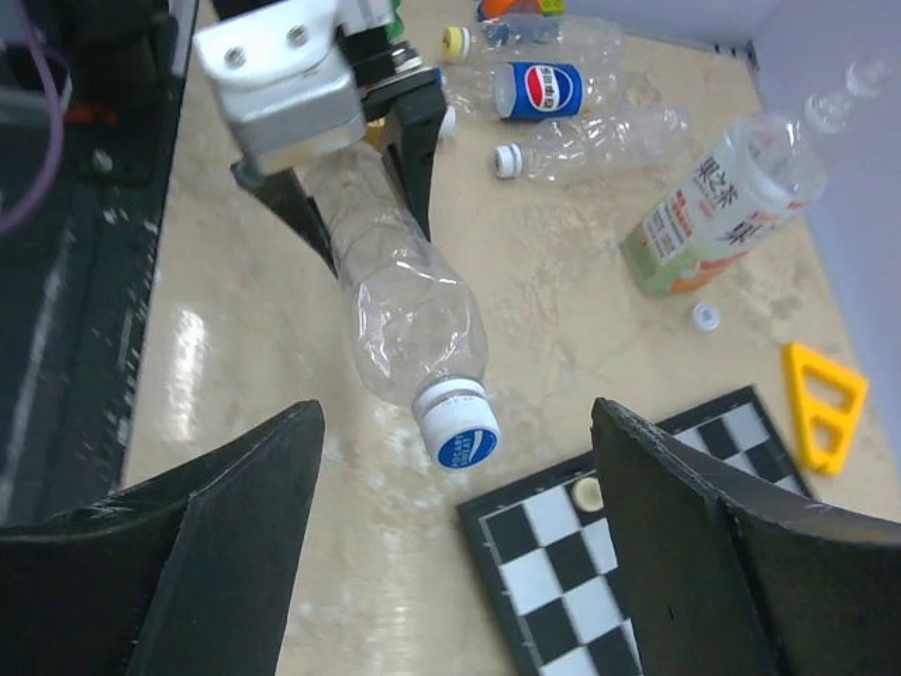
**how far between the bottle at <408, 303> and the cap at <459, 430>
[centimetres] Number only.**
6.5

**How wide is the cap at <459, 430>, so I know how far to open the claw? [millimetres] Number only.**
28

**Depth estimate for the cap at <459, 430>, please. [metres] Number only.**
0.210

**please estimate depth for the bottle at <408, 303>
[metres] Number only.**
0.244

